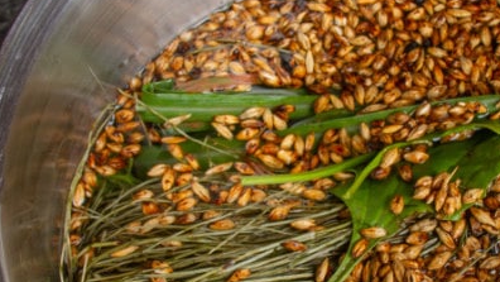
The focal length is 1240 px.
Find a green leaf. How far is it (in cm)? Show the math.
Position in the image: (215, 101)
Edge pixels: (138, 103), (316, 98)
Size in pixels = sqrt((316 - 138)**2 + (103 - 98)**2) = 178 px
True size ~ 7.2 cm
Depth = focal length * true size / size in pixels = 1240 * 7.2 / 178 = 50.2 cm
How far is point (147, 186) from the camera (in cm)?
49.3
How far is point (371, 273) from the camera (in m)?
0.48
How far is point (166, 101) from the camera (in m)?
0.50
